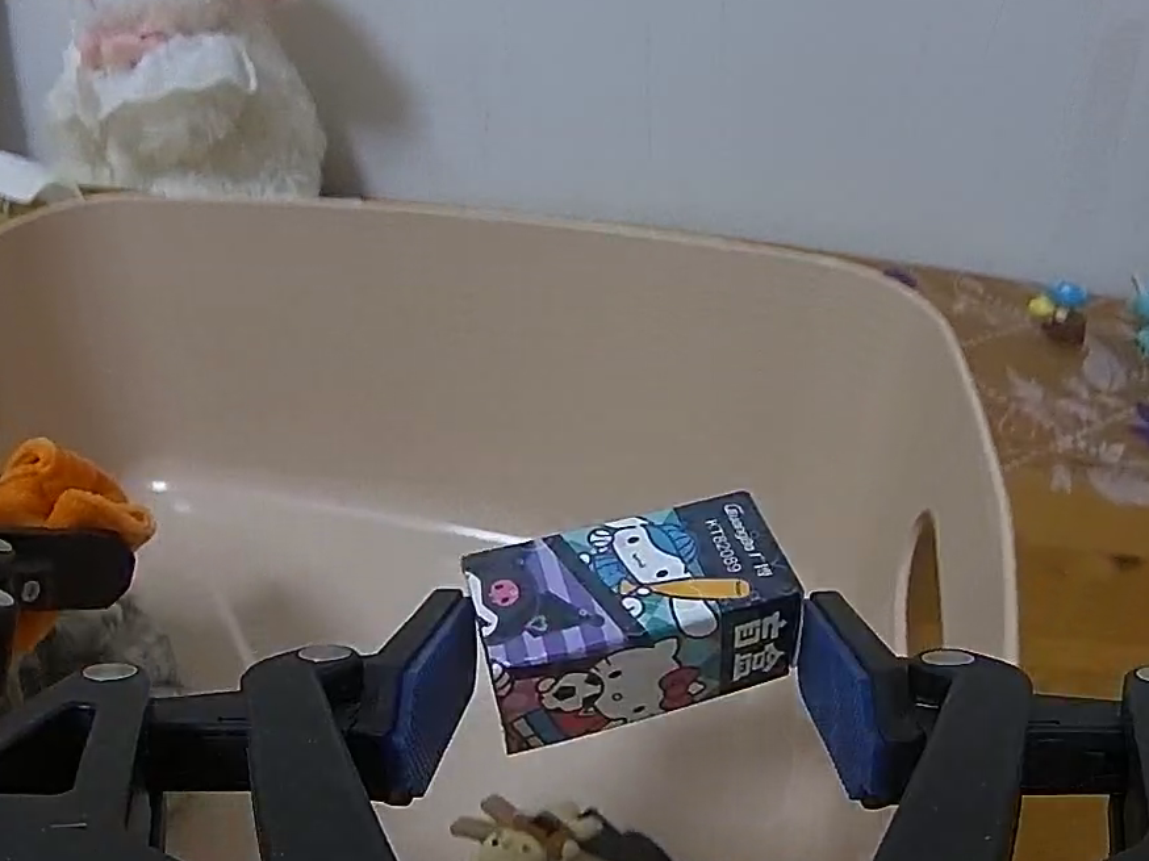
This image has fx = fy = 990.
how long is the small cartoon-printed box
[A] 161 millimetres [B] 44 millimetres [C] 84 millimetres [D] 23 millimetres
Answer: B
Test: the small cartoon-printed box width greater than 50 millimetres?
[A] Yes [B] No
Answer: B
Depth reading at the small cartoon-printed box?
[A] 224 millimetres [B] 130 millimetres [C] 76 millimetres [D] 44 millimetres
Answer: B
